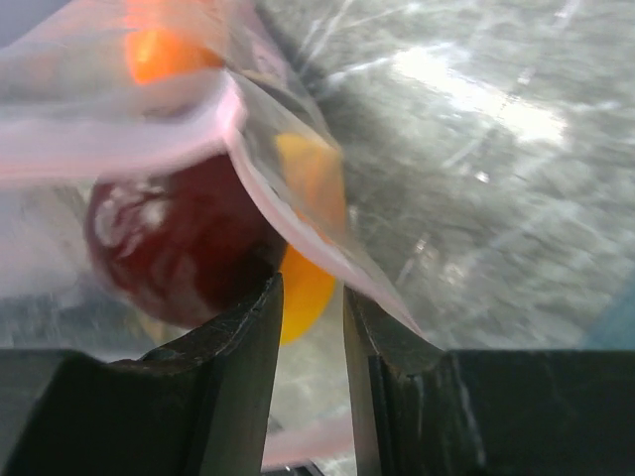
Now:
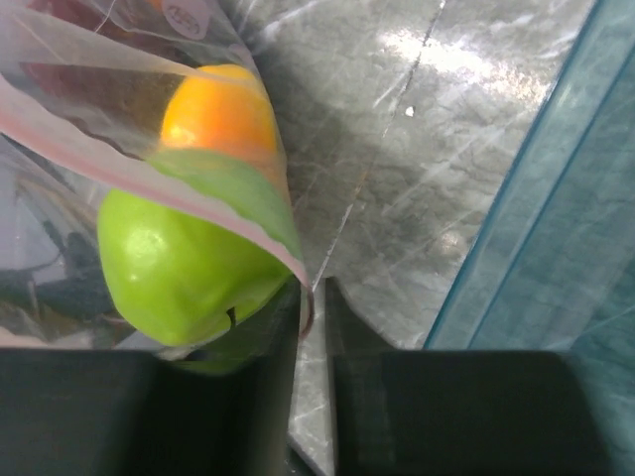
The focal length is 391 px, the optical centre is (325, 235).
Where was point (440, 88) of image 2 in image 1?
[515, 159]
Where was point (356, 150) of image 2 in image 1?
[422, 207]
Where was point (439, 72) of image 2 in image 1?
[515, 143]
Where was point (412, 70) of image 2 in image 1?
[486, 138]
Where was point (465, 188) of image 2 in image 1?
[537, 256]
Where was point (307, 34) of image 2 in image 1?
[374, 88]
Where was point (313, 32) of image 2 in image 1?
[381, 87]
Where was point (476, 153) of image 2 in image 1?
[550, 224]
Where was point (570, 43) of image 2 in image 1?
out of view
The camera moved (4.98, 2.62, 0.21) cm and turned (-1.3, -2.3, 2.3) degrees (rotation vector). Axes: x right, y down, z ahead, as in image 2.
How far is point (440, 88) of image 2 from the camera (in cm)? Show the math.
Match in image 1: (515, 159)
Lens distortion: small
Corrected for the turn = (515, 159) rotated by (1.3, 2.3, -2.3) degrees = (532, 140)
Parallax in x = 532 − 440 = 92 px
Pixels from centre = 532 − 325 = 207 px
Depth = (focal length × move right − pixels from centre × move ahead) ÷ parallax = (391 × 4.98 − 207 × 0.21) ÷ 92 = (1947.18 − 43.47) ÷ 92 = 1903.71 ÷ 92 = 20.7 cm
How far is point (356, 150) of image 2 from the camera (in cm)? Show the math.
Match in image 1: (422, 207)
Lens distortion: small
Corrected for the turn = (422, 207) rotated by (1.3, 2.3, -2.3) degrees = (438, 193)
Parallax in x = 438 − 356 = 82 px
Pixels from centre = 438 − 325 = 113 px
Depth = (focal length × move right − pixels from centre × move ahead) ÷ parallax = (391 × 4.98 − 113 × 0.21) ÷ 82 = (1947.18 − 23.73) ÷ 82 = 1923.45 ÷ 82 = 23.5 cm
